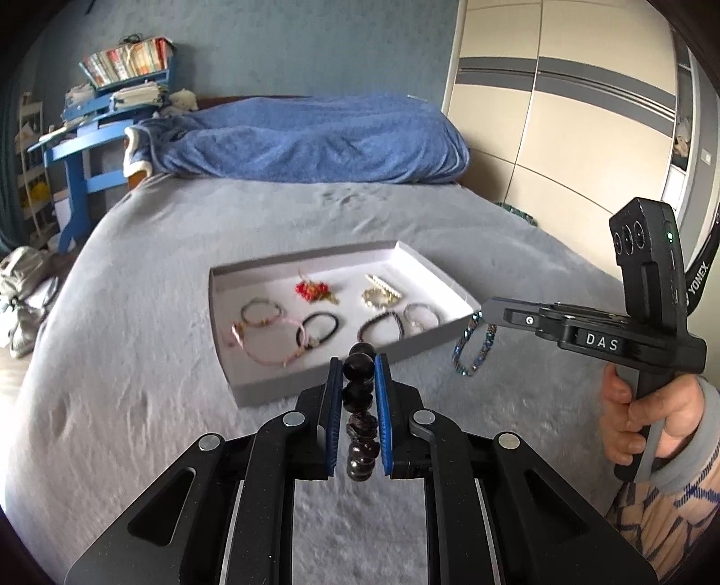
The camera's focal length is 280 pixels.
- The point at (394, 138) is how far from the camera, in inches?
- About 38.6 inches.
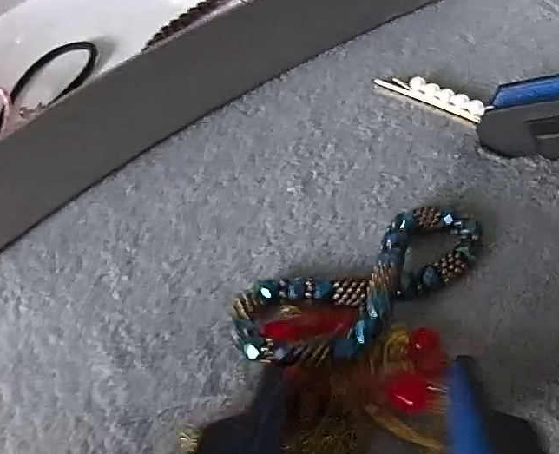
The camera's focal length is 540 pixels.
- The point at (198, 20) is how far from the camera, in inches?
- About 9.0 inches.
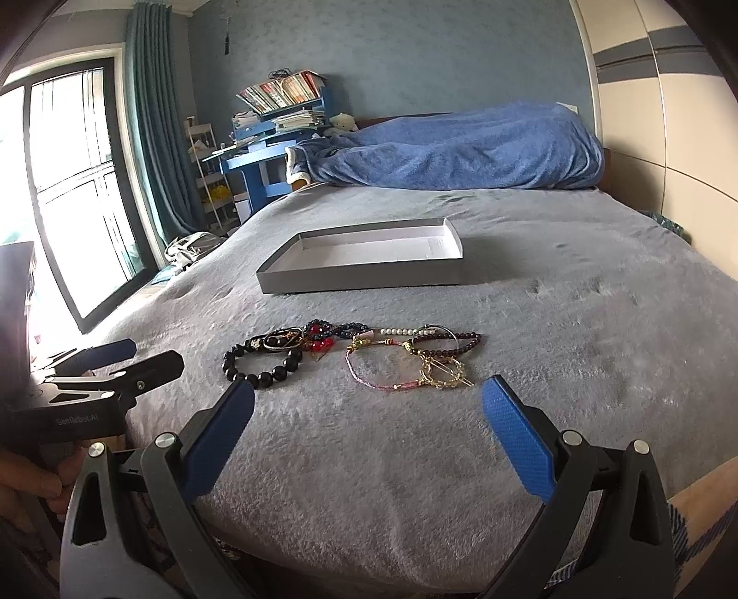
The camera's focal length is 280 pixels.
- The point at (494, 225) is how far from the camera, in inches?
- About 21.7 inches.
